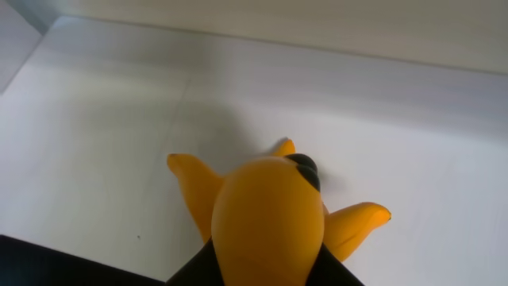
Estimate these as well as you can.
Quick one: fingertip distance to the orange plush toy seen at (270, 214), in m? Answer: Estimated at 0.031 m.
